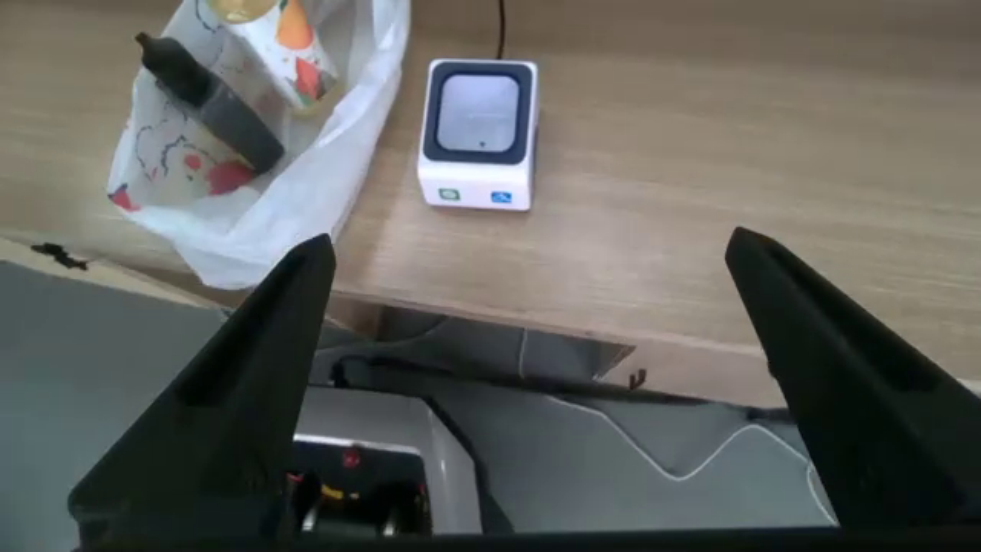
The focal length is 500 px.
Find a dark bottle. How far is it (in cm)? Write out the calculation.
Location: (212, 105)
Edge pixels: (191, 115), (223, 82)
Apparent span = sqrt((223 - 191)^2 + (115 - 82)^2) = 46 px
Real span ≈ 3.9 cm
Depth = focal length * real span / apparent span = 500 * 3.9 / 46 = 42.4 cm
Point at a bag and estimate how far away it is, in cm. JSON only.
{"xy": [233, 216], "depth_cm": 39.7}
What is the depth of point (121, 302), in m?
1.234
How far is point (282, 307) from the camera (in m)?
0.094
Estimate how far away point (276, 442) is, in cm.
8.8
